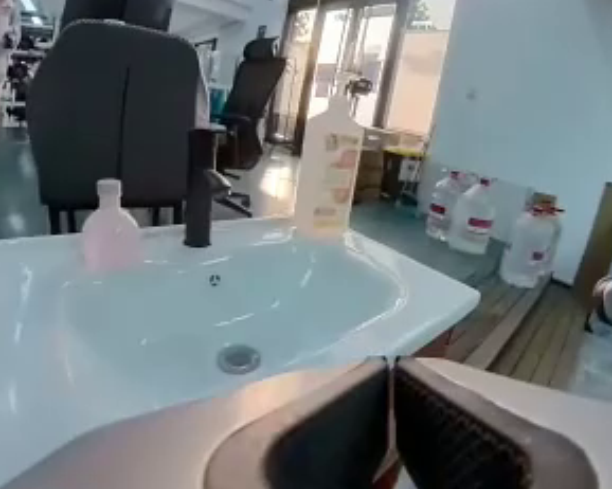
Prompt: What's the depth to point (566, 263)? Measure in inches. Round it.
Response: 80

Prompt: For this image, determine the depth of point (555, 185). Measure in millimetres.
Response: 2000

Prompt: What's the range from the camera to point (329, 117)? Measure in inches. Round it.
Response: 21

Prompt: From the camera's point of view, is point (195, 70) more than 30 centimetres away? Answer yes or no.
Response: Yes.

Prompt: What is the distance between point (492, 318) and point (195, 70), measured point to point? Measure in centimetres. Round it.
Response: 159

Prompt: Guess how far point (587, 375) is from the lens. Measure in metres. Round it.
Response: 1.22

